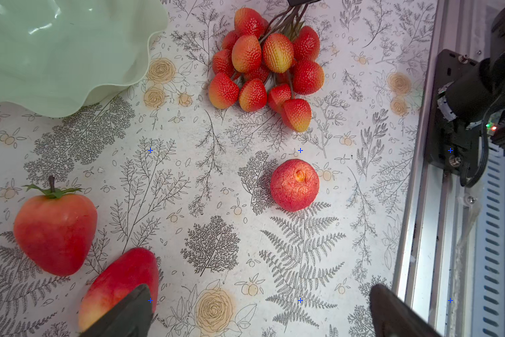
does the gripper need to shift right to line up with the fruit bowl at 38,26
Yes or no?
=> no
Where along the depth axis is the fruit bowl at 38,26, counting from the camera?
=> about 281 millimeters
